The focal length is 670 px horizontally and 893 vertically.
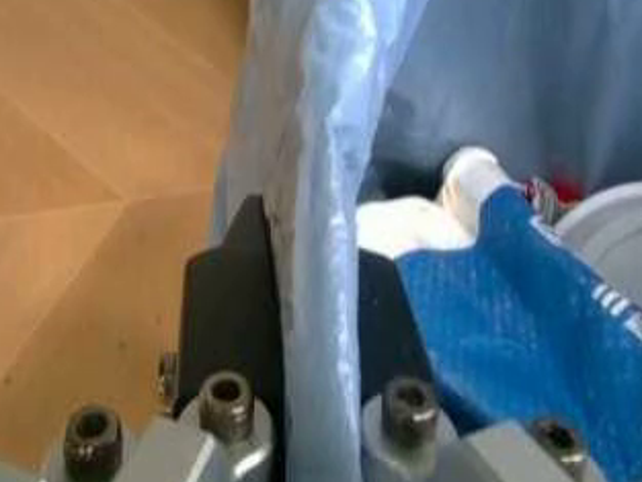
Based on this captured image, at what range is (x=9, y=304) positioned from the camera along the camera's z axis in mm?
505

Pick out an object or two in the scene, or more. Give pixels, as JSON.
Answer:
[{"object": "blue-white packet", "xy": [536, 335]}, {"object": "liner", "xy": [321, 150]}]

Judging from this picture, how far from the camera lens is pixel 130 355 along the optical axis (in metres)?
0.506

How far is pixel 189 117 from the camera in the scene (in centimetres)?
61.0

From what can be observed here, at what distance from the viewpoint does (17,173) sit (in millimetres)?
555

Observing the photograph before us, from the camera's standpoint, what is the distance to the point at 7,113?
578mm

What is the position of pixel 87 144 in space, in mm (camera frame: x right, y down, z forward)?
(-212, -66, 579)

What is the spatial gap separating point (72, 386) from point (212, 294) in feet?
1.388

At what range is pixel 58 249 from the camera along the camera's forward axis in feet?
1.745

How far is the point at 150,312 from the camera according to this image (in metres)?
0.523

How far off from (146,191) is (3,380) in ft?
0.556

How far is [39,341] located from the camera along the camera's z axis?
0.497 metres

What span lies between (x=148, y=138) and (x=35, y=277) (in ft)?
0.463

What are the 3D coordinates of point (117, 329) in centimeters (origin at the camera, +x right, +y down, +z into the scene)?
(-16.2, 5.2, 51.3)
